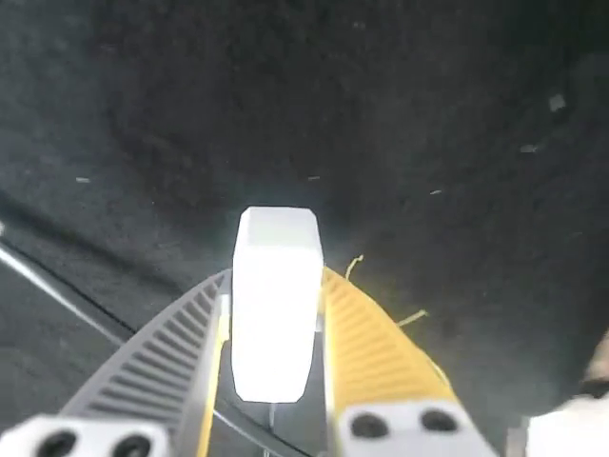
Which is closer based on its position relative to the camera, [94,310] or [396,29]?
[396,29]

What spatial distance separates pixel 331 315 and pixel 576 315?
98 mm

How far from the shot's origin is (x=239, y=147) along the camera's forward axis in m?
0.116

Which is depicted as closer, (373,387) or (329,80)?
(373,387)

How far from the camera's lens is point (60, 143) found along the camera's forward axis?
0.113 meters

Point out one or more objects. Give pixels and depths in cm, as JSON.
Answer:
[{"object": "white plug", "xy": [277, 328], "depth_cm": 11.5}]

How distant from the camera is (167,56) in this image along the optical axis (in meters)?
0.106

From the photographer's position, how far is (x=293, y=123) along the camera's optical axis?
0.376 ft

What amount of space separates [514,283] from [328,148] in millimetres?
79

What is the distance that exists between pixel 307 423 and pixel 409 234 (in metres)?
0.088

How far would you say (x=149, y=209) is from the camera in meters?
0.122

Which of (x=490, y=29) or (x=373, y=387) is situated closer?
(x=373, y=387)

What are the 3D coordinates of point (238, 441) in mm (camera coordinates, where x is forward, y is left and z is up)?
(169, 21, -85)

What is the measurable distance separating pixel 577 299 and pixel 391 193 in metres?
0.079

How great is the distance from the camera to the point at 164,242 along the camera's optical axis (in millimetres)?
127

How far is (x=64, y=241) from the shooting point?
0.125 metres

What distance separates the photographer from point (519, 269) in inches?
5.56

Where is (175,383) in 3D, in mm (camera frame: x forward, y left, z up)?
(86, 23, -32)
